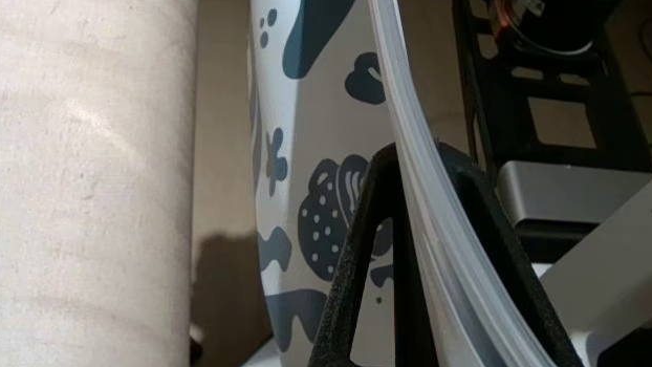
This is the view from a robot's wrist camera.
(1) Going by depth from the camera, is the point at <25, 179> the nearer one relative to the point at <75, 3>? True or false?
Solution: true
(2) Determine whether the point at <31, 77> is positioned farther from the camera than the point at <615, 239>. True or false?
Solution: false
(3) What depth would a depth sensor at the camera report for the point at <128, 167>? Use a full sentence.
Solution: The point at <128, 167> is at a depth of 215 mm.
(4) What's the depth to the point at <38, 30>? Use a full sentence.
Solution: The point at <38, 30> is at a depth of 230 mm.
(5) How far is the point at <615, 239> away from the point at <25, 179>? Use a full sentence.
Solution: Taking depth into account, the point at <615, 239> and the point at <25, 179> are 297 mm apart.
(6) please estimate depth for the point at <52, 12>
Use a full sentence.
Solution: The distance between the lens and the point at <52, 12> is 236 mm.
